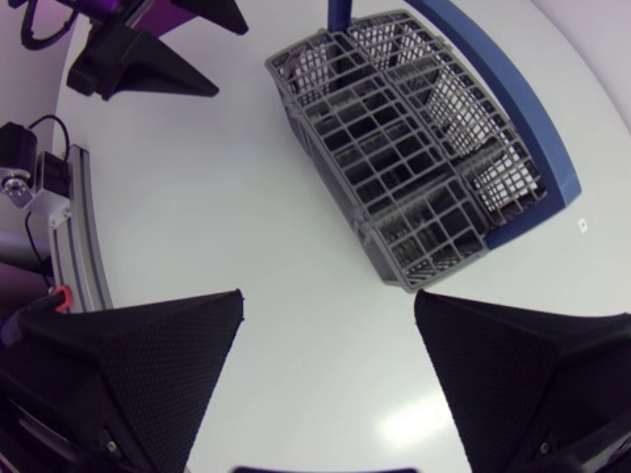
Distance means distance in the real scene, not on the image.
<question>How far is point (312, 414) from point (79, 277)? Round it.</question>
<answer>About 0.33 meters apart.</answer>
<question>Point (563, 333) is how far from the camera? Round it.</question>
<answer>It's 0.04 meters away.</answer>
<question>If you measured straight from point (333, 154) to point (563, 333) with a ruler, what would you get? Round it.</question>
<answer>The distance is about 0.18 meters.</answer>
<question>How far from point (140, 137) is point (272, 26)? Round it.</question>
<answer>Best guess: 0.25 meters.</answer>
